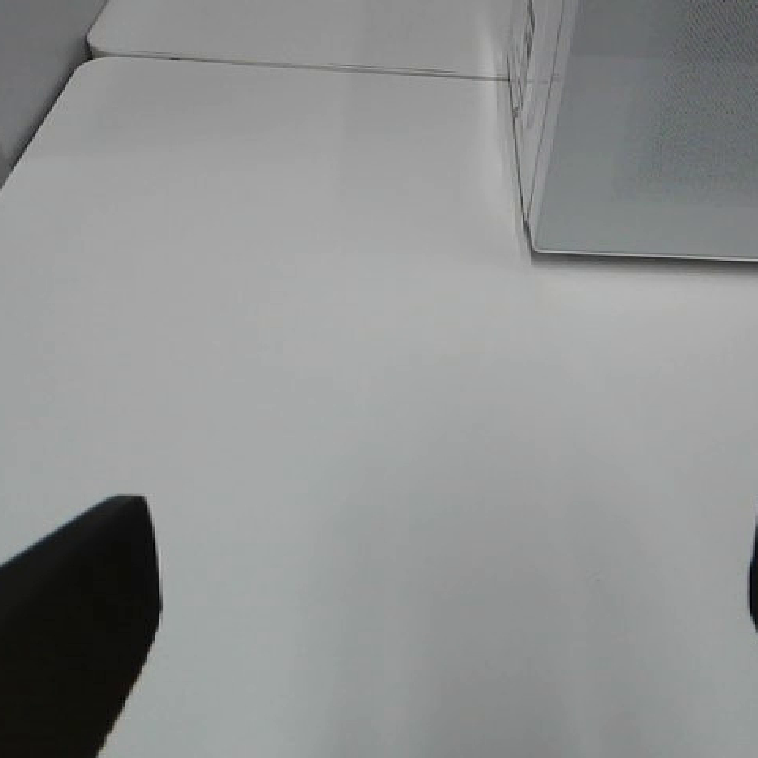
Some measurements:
**Question:** Along the tool's pointing axis, how far past the tip is the microwave at (x=744, y=128)?
(1) 17.4 cm (2) 34.8 cm
**Answer:** 2

**Question:** The microwave at (x=744, y=128) is to the right of the end effector, true?
(1) No (2) Yes
**Answer:** 2

